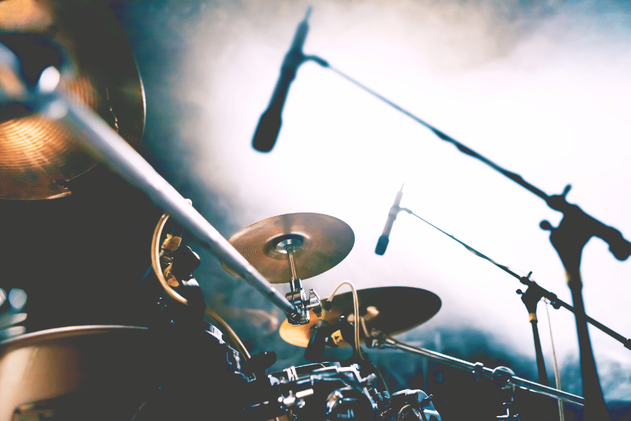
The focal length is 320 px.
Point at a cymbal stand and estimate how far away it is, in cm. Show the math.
Position in the image: (475, 368)
Opposite edges: (366, 339), (585, 400)
Size in pixels = sqrt((585 - 366)^2 + (400 - 339)^2) = 227 px
Physical size: about 50.0 cm
Distance = focal length * physical size / size in pixels = 320 * 50.0 / 227 = 70.5 cm
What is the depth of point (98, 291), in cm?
76.5
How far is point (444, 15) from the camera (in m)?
0.817
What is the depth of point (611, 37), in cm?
83.3
